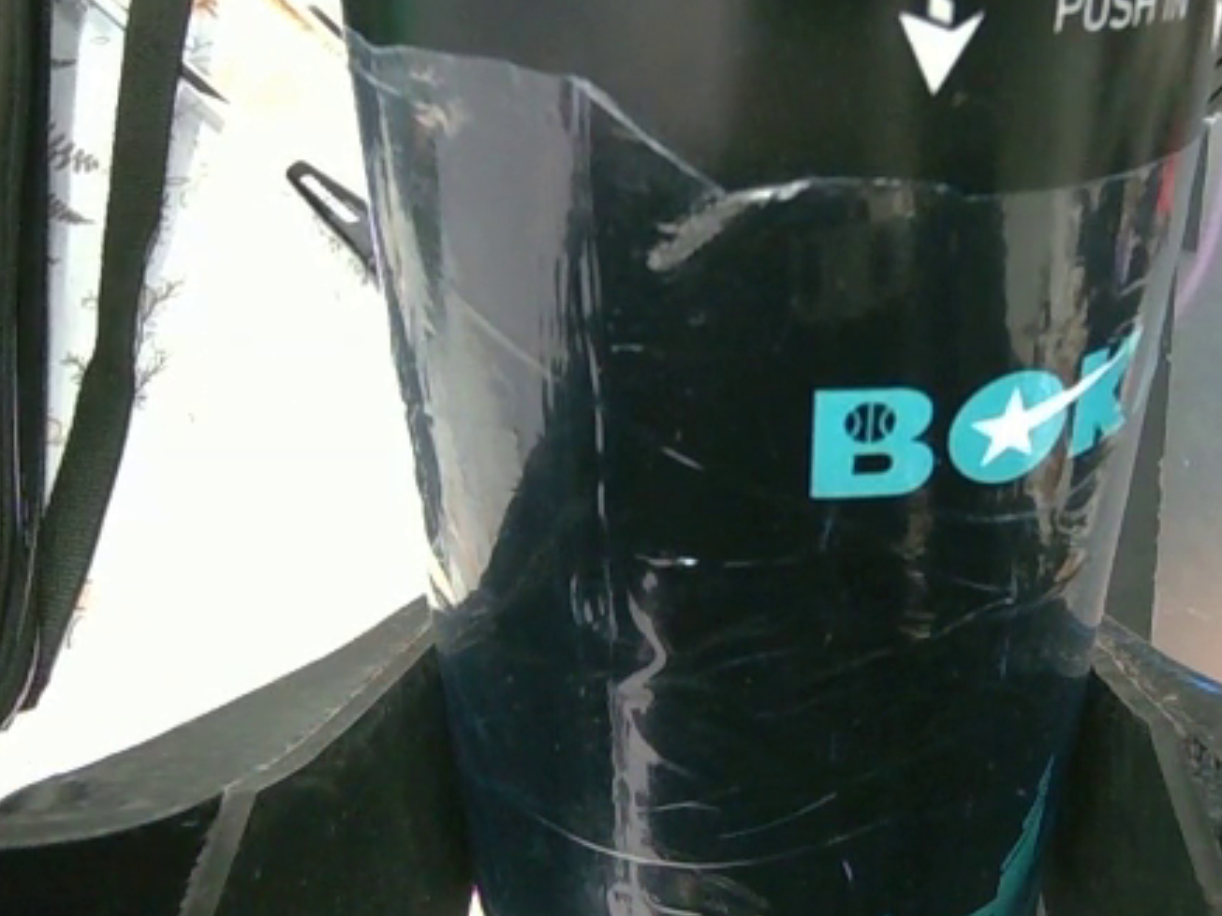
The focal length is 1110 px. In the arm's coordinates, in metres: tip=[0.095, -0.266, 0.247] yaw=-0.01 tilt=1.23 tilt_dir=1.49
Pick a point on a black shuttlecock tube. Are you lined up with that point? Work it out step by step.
Black shuttlecock tube: at (768, 619)
Going straight down, the gripper lands at: (760, 590)
Offset right in the picture ≈ -0.011 m
Offset up in the picture ≈ -0.019 m
Picture right, in the arm's axes = (cos(yaw), sin(yaw)) = (cos(-0.01), sin(-0.01)) = (1.000, -0.010)
Picture up, in the arm's axes = (-sin(yaw), cos(yaw)) = (0.010, 1.000)
Move = offset right * picture right + offset up * picture up = -0.011 * (1.000, -0.010) + (-0.019) * (0.010, 1.000) = (-0.011, -0.019) m
Target = tip + move = (0.095, -0.266) + (-0.011, -0.019) = (0.084, -0.285) m
Length of the move = sqrt((-0.011)^2 + (-0.019)^2) = 0.022 m
Lined up (within 0.02 m)? 0.022 >= 0.02, so no
